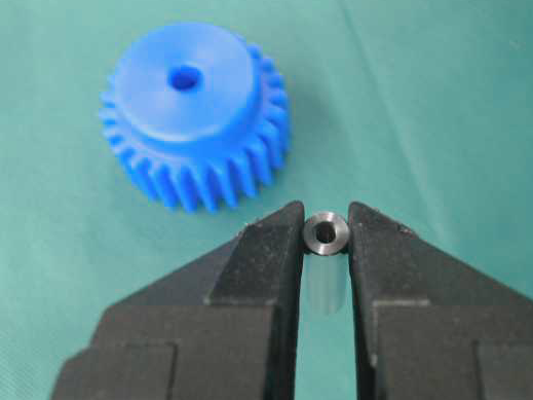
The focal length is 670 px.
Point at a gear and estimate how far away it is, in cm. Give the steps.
Pixel: (195, 117)
Edge pixels: (147, 35), (249, 196)
Size in the image = sqrt((249 - 147)^2 + (196 - 35)^2) = 191 px
True size ≈ 8.1 cm
Depth = focal length * true size / size in the image = 670 * 8.1 / 191 = 28.4 cm
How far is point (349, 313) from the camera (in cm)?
27.1
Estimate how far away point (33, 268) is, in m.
0.284
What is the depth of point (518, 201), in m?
0.294
